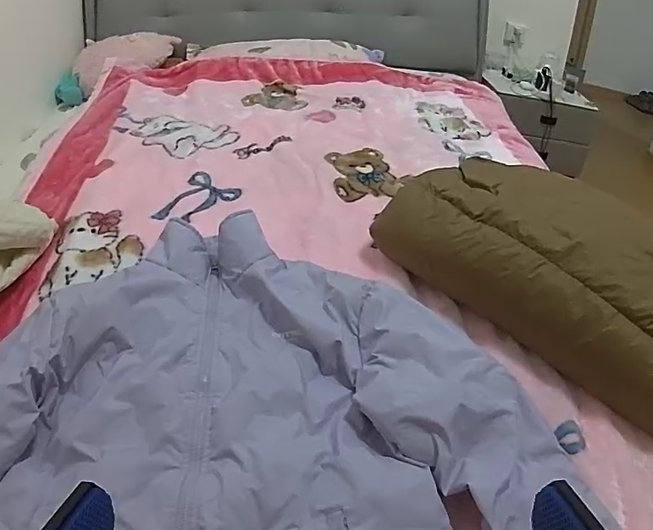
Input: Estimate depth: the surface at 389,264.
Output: 836 millimetres, roughly.
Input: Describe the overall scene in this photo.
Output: A bedroom is seen from the foot of a bed with a gray headboard, covered by a pink blanket printed with bears, bows and other animals. A light purple jacket is laid out in front, with a puffy brown item to its right. A nightstand with small items on it stands beside the bed, and two blue gripper tips show at the bottom edge.
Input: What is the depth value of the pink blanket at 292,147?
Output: It's roughly 1173 millimetres from the lens.
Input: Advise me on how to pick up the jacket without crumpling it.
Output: Grasp it by both shoulders and lift slowly so that it hangs straight.
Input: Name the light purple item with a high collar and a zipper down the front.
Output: It is a jacket.
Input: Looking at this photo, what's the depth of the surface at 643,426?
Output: It's about 577 millimetres away.
